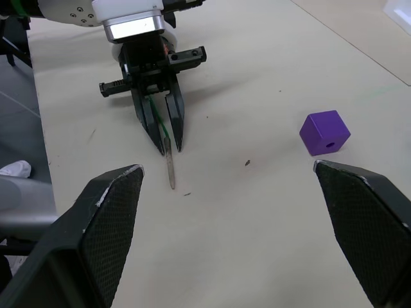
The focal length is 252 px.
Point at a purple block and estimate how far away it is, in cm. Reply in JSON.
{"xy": [323, 132], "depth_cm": 21.5}
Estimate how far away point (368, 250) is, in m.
0.070
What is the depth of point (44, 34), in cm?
35.5
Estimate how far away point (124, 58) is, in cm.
22.5
